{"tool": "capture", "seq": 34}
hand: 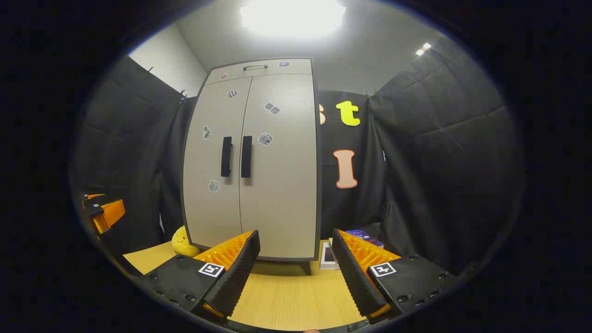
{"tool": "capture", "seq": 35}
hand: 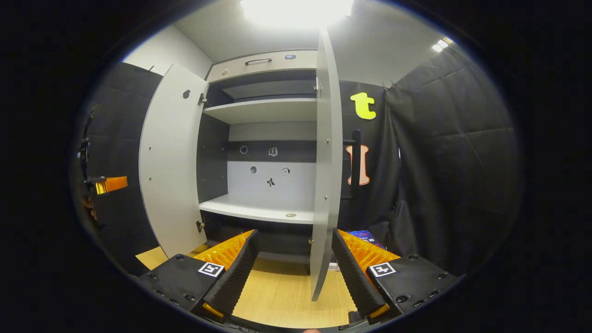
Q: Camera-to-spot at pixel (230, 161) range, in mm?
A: 764mm
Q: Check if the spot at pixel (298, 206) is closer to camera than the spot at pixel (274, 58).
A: no
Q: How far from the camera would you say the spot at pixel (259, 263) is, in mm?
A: 543mm
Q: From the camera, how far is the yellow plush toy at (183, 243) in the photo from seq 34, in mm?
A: 459mm
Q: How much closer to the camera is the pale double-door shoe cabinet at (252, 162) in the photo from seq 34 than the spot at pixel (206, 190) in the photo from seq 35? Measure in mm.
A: 100mm
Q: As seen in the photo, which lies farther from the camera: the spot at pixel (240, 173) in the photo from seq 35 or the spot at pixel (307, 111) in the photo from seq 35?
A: the spot at pixel (240, 173) in the photo from seq 35
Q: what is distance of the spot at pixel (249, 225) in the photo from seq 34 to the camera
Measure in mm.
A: 442mm
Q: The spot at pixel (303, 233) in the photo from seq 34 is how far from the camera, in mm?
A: 443mm
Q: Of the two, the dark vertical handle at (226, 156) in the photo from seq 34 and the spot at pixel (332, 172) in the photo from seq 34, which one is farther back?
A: the spot at pixel (332, 172) in the photo from seq 34
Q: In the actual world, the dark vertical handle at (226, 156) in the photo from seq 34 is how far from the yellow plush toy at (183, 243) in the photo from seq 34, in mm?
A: 529mm
